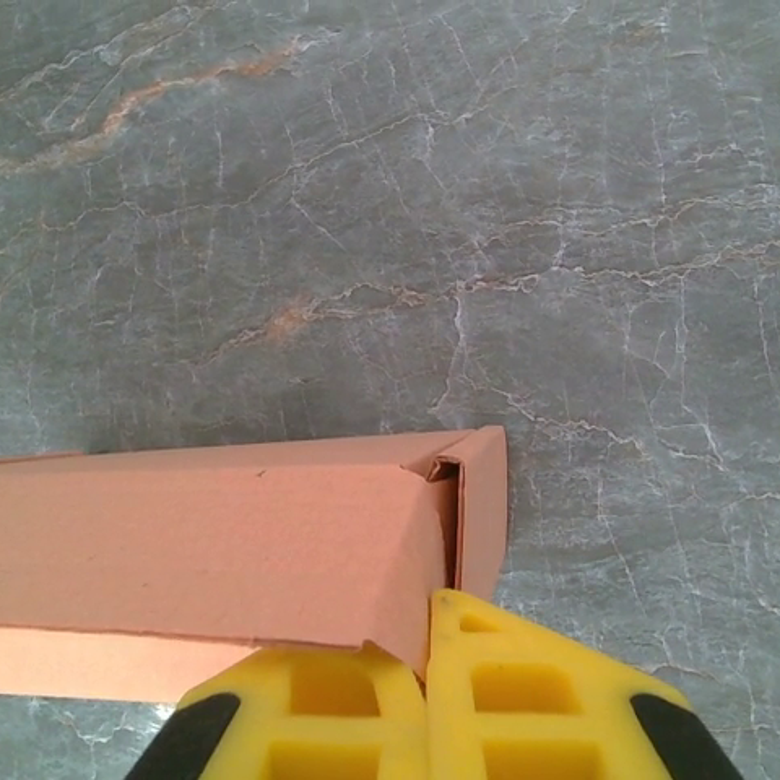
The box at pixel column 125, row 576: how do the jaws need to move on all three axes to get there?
left: 4.2 cm, then up: 1.2 cm, then back: 0.3 cm

